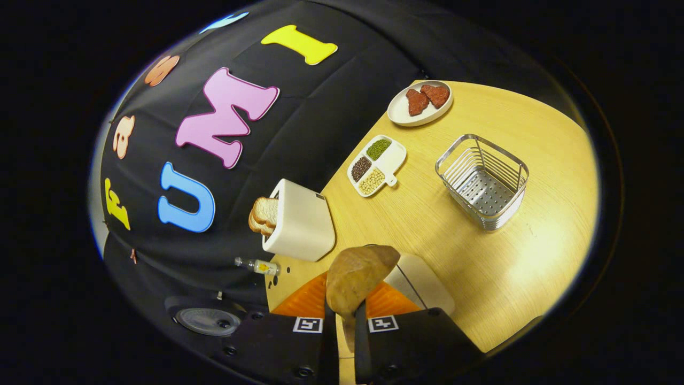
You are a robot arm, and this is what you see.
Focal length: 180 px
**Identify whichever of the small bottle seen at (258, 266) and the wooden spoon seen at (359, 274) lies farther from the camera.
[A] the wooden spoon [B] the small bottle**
B

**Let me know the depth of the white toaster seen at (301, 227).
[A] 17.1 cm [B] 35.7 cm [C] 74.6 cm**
B

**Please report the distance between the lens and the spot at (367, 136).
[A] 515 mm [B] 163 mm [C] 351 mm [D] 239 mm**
A

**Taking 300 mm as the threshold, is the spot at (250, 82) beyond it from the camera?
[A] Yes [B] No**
A

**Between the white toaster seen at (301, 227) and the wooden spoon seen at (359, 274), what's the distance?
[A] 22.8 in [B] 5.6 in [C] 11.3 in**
C

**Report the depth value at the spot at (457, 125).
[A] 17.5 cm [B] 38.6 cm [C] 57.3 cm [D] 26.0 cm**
D

